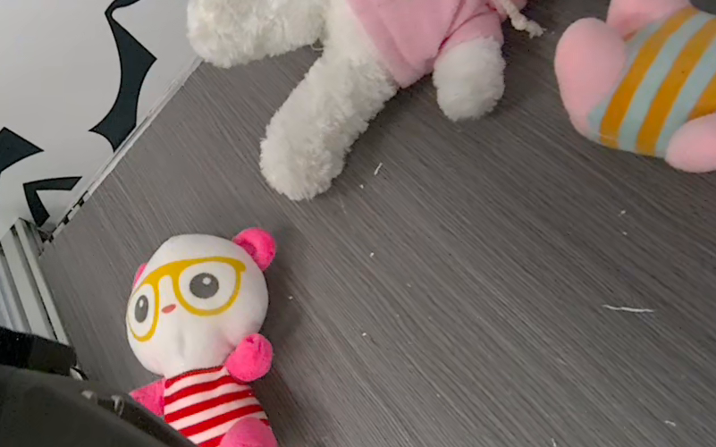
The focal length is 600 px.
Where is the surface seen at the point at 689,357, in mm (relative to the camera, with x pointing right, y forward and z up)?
(171, 400, -69)

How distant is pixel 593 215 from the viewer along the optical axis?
0.442m

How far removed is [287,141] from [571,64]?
0.621ft

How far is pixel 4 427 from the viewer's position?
0.130 m

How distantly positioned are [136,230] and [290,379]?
0.235 metres

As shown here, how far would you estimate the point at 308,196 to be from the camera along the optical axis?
0.487 meters

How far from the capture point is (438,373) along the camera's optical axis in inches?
17.41

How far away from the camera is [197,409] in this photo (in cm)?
42.8

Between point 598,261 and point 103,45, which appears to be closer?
point 598,261

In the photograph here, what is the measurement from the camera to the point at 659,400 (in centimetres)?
39.8

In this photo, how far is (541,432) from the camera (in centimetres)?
41.1

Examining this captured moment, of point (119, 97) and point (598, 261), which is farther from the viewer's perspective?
point (119, 97)

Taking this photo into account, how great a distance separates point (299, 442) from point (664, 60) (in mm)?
318

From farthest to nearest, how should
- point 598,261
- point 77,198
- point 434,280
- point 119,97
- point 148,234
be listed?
point 77,198 > point 119,97 > point 148,234 > point 434,280 > point 598,261

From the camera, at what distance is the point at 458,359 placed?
441 millimetres

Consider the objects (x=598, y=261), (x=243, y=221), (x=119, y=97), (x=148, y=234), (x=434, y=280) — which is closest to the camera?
(x=598, y=261)

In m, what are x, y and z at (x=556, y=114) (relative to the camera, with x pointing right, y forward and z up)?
(0.125, 0.471, 0.069)

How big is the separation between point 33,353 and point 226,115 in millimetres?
462

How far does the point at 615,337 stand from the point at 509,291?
6.2cm

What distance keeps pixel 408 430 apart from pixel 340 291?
0.108 meters

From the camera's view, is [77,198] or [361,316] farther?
[77,198]

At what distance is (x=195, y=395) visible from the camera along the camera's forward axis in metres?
0.431

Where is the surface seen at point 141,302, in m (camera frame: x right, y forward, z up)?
(-0.174, 0.459, -0.060)
